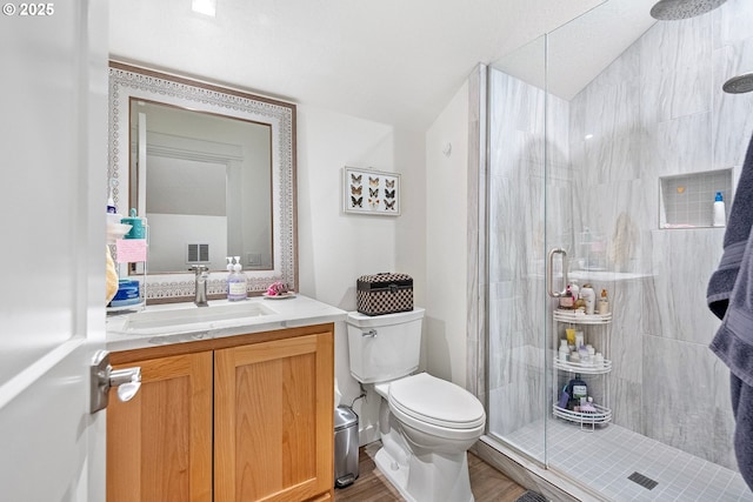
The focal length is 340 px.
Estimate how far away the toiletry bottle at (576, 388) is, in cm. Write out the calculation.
Edges: (576, 373), (577, 405)
True span ≈ 19.4 cm
Apparent span = √((577 - 576)² + (405 - 373)²) = 32 px
Distance from the camera = focal length × true span / apparent span = 340 × 19.4 / 32 = 206.1 cm
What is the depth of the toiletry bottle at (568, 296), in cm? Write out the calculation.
Edges: (568, 284), (568, 309)
True span ≈ 15.2 cm
Apparent span = 309 - 284 = 25 px
Distance from the camera = focal length × true span / apparent span = 340 × 15.2 / 25 = 206.7 cm
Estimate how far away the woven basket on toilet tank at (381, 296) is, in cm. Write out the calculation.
Edges: (356, 294), (413, 294)
True span ≈ 31.6 cm
Apparent span = 413 - 356 = 57 px
Distance from the camera = focal length × true span / apparent span = 340 × 31.6 / 57 = 188.5 cm
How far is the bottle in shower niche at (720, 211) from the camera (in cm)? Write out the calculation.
Edges: (719, 191), (720, 227)
True span ≈ 18.0 cm
Apparent span = √((720 - 719)² + (227 - 191)²) = 36 px
Distance from the camera = focal length × true span / apparent span = 340 × 18.0 / 36 = 170.0 cm
